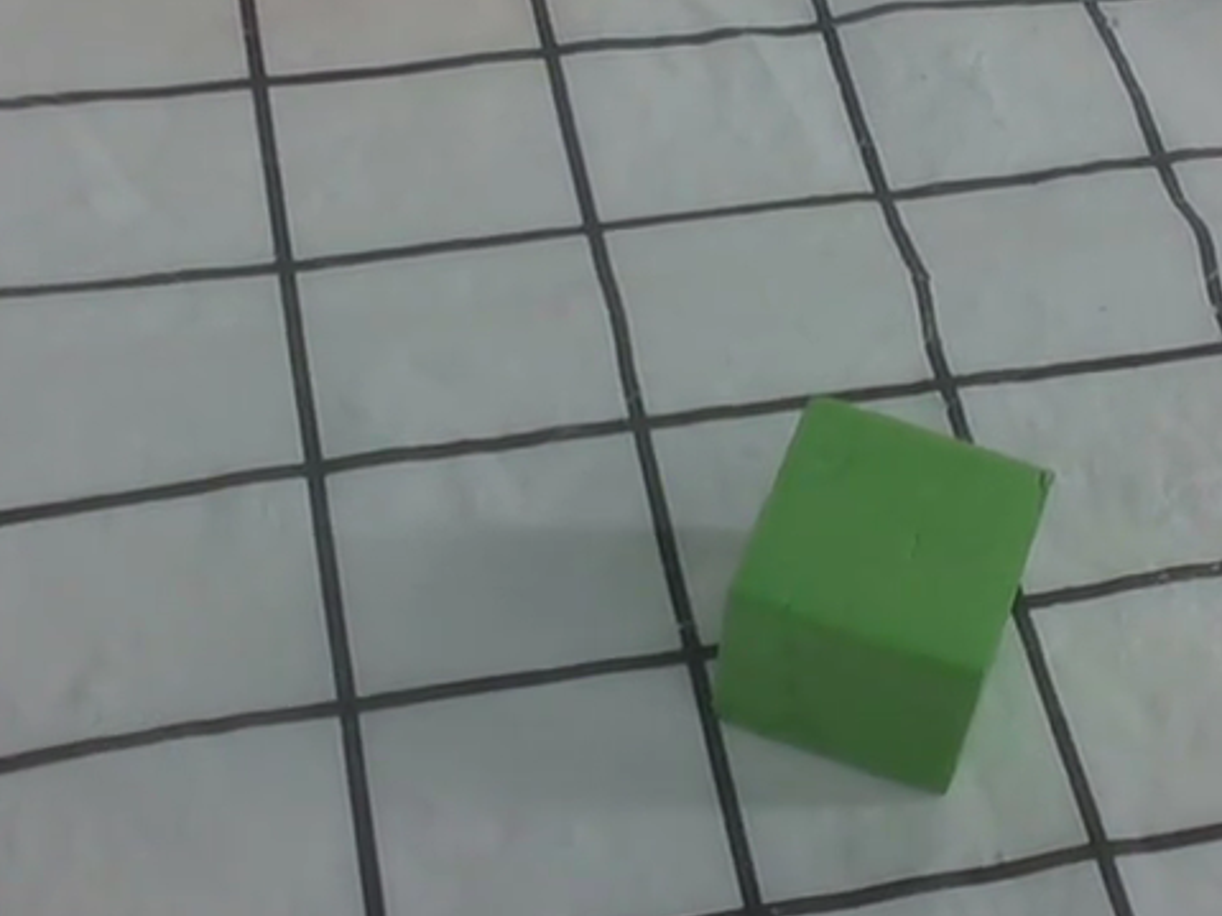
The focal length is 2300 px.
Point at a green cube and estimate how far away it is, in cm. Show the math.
Pixel: (891, 542)
Edge pixels: (818, 751), (930, 431)
Size in the image = sqrt((930 - 818)^2 + (751 - 431)^2) = 339 px
Physical size ≈ 4.5 cm
Depth = focal length * physical size / size in the image = 2300 * 4.5 / 339 = 30.5 cm
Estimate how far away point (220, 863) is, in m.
0.295
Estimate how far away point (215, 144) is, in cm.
36.6
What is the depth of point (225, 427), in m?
0.334
